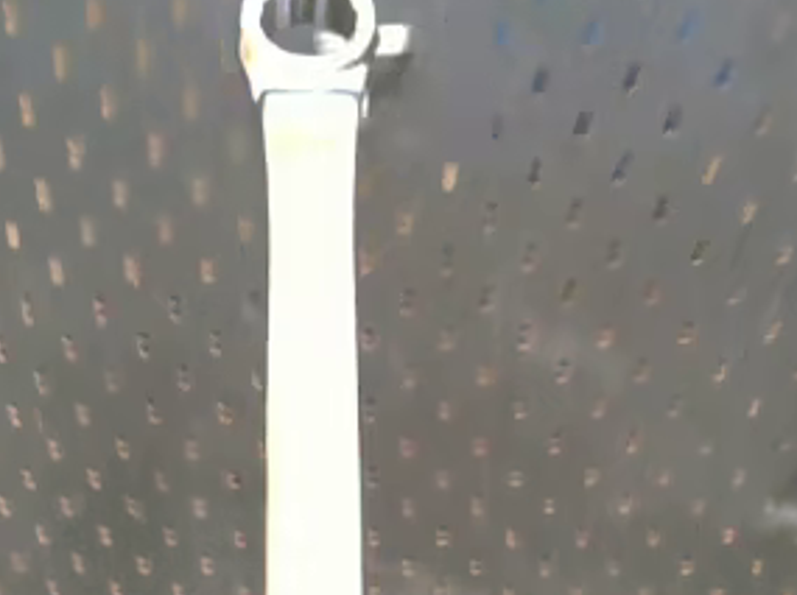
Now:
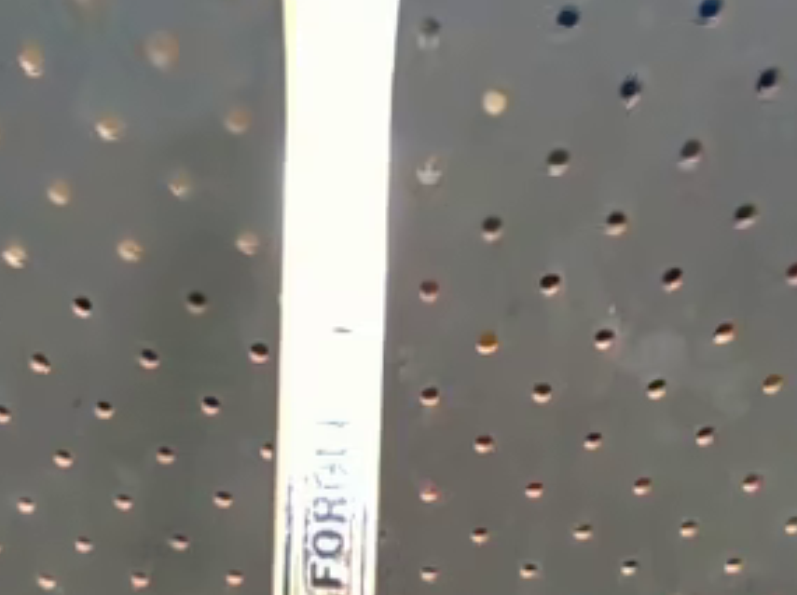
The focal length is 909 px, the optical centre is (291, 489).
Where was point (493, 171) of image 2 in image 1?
[449, 225]
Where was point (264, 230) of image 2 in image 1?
hidden
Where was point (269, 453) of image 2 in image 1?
hidden
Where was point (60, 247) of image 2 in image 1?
[164, 267]
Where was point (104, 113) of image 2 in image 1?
[200, 182]
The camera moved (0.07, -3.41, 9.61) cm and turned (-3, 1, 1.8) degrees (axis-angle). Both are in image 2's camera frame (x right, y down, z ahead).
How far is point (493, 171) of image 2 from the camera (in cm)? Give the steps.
Same point in image 1: (449, 225)
Lens distortion: small
Corrected for the turn = (449, 225) rotated by (3, -1, -1.8) degrees = (426, 169)
Parallax in x = 426 - 493 = -67 px
Pixels from centre = 426 - 291 = 135 px
Depth = (focal length * move right - pixels from centre * move ahead) / parallax = (909 * 0.07 - 135 * 9.61) / (-67) = (63.63 - 1297.35) / (-67) = -1233.72 / (-67) = 18.4 cm
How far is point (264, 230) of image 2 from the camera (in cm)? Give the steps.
Same point in image 1: hidden, so can't triangulate
Depth ~ 19.2 cm
